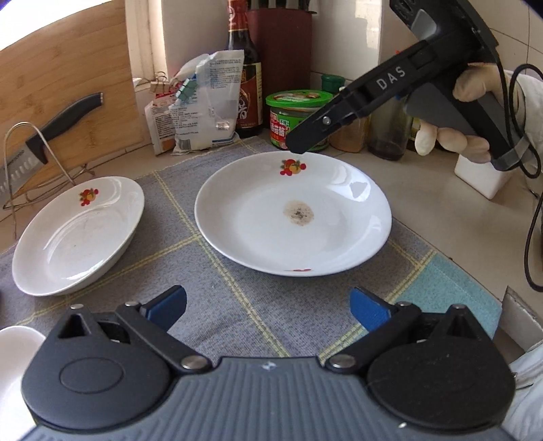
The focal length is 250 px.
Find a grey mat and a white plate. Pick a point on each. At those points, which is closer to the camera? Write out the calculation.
Grey mat: pixel (237, 288), depth ≈ 19.6 cm
White plate: pixel (291, 213), depth ≈ 26.1 cm
Compare the depths: 19.6 < 26.1
Answer: grey mat
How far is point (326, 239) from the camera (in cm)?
23.1
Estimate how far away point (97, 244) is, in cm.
22.4
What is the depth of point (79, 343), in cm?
5.5
